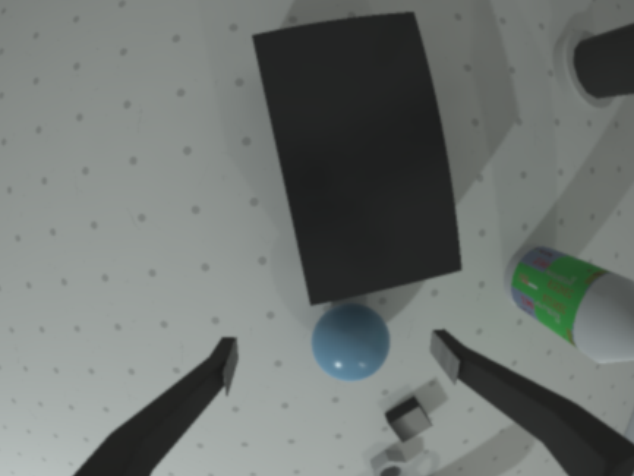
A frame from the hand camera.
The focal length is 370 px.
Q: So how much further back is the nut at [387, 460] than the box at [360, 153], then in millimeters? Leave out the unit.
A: 124
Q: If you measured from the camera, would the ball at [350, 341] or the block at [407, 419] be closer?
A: ball
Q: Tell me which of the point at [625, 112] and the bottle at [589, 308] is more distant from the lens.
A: point at [625, 112]
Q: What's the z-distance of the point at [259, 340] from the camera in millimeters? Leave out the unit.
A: 331
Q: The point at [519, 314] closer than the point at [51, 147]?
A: No
